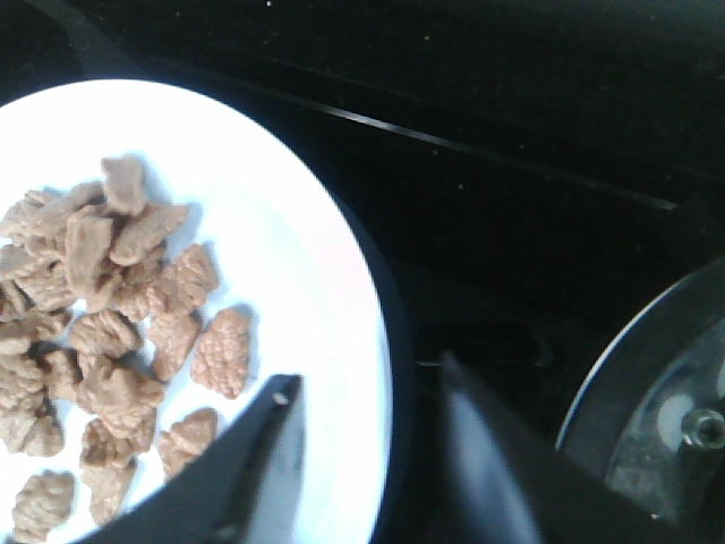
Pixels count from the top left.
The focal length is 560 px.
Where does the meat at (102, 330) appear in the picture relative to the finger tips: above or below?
Above.
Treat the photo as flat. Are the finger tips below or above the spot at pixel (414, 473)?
Above.
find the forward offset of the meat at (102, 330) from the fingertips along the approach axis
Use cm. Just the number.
6.0
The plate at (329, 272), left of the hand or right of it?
left
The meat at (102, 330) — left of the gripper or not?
Yes.
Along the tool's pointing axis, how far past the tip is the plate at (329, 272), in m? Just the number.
0.034
